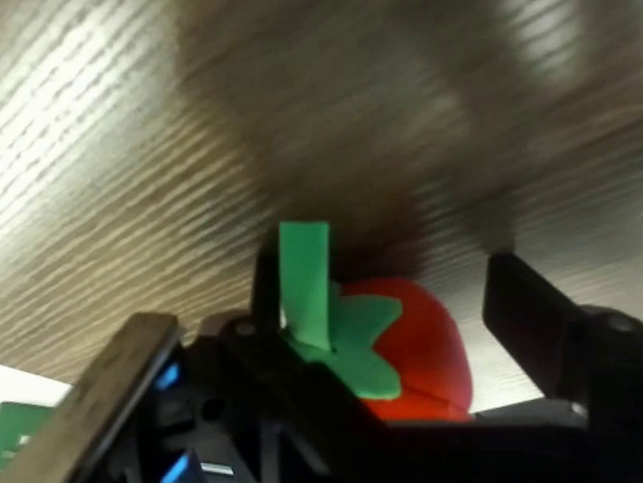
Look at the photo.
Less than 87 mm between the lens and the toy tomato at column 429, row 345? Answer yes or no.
No.
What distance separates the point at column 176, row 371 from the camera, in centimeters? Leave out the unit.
11.2
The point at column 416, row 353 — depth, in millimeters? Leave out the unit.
139
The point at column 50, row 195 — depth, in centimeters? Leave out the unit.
13.4
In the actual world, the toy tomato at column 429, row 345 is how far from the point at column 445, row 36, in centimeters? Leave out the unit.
7.3
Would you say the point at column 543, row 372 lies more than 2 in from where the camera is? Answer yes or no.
Yes.
